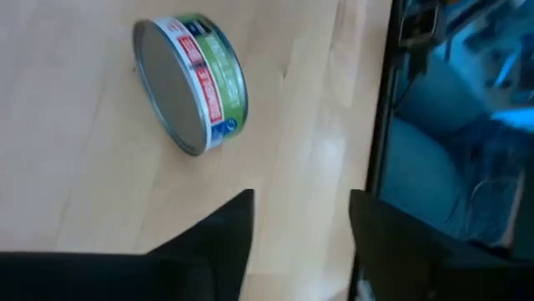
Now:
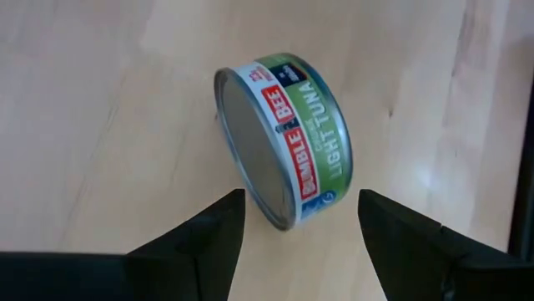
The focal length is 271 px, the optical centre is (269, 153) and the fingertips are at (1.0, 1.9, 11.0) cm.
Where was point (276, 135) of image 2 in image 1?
[189, 71]
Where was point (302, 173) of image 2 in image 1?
[210, 100]
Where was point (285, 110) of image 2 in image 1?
[196, 54]
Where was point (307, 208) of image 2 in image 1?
[215, 131]
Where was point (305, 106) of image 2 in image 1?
[211, 51]
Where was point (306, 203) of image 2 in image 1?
[214, 126]
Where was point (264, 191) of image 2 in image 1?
[176, 123]
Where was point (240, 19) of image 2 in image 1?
out of view
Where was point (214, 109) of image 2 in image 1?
[131, 62]
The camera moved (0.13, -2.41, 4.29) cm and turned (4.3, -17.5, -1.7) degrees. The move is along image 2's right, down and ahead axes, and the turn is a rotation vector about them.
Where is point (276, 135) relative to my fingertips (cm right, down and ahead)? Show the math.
Match in image 1: (189, 71)
Lens distortion: small
Corrected for the turn = (189, 71) rotated by (-4.3, 17.5, 1.7) degrees = (277, 95)
Shift in y = 95 − 135 = -40 px
Pixels from centre = 95 − 153 = -58 px
Depth = (focal length × move down − pixels from centre × move ahead) ÷ shift = (271 × (-2.41) − (-58) × 4.29) ÷ (-40) = (-653.11 − (-248.82)) ÷ (-40) = -404.29 ÷ (-40) = 10.1 cm
Right of the camera = (x − centre x) × depth ÷ focal length = (276 − 269) × 10.1 ÷ 271 = 0.3 cm
Down from the camera = (y − centre y) × depth ÷ focal length = (135 − 153) × 10.1 ÷ 271 = -0.7 cm
From the fingertips = (right, down, depth) − fingertips = (0.3, -0.7, 10.1) − (1.0, 1.9, 11.0) = (-0.7, -2.6, -0.9) cm
Between the fingers? no
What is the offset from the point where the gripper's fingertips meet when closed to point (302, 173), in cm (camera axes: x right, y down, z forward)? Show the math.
Match in image 1: (210, 100)
Lens distortion: small
Corrected for the turn = (210, 100) rotated by (-4.3, 17.5, 1.7) degrees = (295, 121)
Shift in y = 121 − 173 = -52 px
Pixels from centre = 121 − 153 = -32 px
Depth = (focal length × move down − pixels from centre × move ahead) ÷ shift = (271 × (-2.41) − (-32) × 4.29) ÷ (-52) = (-653.11 − (-137.28)) ÷ (-52) = -515.83 ÷ (-52) = 9.9 cm
Right of the camera = (x − centre x) × depth ÷ focal length = (302 − 269) × 9.9 ÷ 271 = 1.2 cm
Down from the camera = (y − centre y) × depth ÷ focal length = (173 − 153) × 9.9 ÷ 271 = 0.7 cm
From the fingertips = (right, down, depth) − fingertips = (1.2, 0.7, 9.9) − (1.0, 1.9, 11.0) = (0.2, -1.2, -1.1) cm
Between the fingers? maybe
